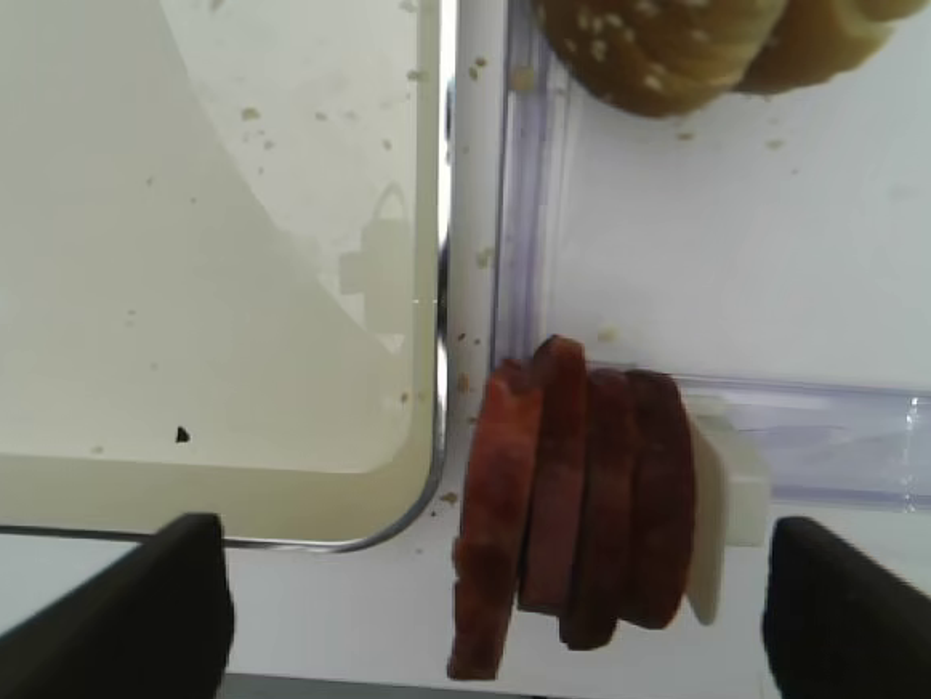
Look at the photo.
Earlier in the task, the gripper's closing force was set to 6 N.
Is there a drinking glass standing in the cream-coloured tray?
No, there is no drinking glass in the tray.

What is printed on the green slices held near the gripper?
The slices are reddish-brown, with no visible print.

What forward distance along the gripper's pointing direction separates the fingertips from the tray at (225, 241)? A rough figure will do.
~4 inches

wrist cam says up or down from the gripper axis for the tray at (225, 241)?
up

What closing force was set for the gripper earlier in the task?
The gripper's closing force was set to 6 N.

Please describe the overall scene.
A cream-coloured tray with a dark metallic rim lies on the left of a white surface, with crumbs scattered around. Reddish-brown slices and pale pieces are grouped between two dark gripper fingers at the bottom. Part of a seeded bread item is visible at the top, near clear plastic edges.

